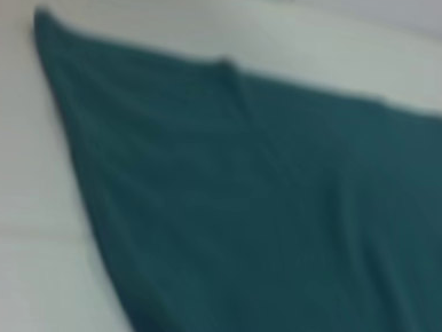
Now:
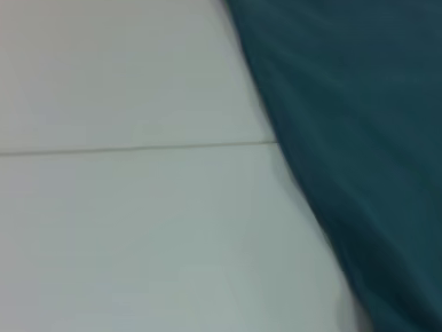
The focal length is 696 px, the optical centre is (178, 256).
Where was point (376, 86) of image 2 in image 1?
[182, 203]
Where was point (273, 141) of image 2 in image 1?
[90, 239]
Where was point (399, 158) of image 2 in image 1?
[197, 263]
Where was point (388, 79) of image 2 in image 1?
[193, 199]
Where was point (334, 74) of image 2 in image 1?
[148, 190]
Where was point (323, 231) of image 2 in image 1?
[129, 319]
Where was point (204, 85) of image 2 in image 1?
[30, 185]
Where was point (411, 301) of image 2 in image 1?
out of view
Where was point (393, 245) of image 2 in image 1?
out of view
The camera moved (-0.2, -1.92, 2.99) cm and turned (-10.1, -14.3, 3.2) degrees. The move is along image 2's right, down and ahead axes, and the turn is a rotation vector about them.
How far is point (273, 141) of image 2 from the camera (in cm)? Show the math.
In image 1: (90, 239)
Lens distortion: small
With the camera's turn undone = (90, 239) rotated by (10.1, 14.3, -3.2) degrees = (261, 114)
Parallax in y = 114 − 141 = -27 px
Pixels from centre = 114 − 256 = -142 px
Depth = (focal length × move down − pixels from centre × move ahead) / parallax = (696 × (-1.92) − (-142) × 2.99) / (-27) = (-1336.32 − (-424.58)) / (-27) = -911.74 / (-27) = 33.8 cm
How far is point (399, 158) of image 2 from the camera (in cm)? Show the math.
In image 1: (197, 263)
Lens distortion: small
With the camera's turn undone = (197, 263) rotated by (10.1, 14.3, -3.2) degrees = (375, 130)
Parallax in y = 130 − 158 = -28 px
Pixels from centre = 130 − 256 = -126 px
Depth = (focal length × move down − pixels from centre × move ahead) / parallax = (696 × (-1.92) − (-126) × 2.99) / (-28) = (-1336.32 − (-376.74)) / (-28) = -959.58 / (-28) = 34.3 cm
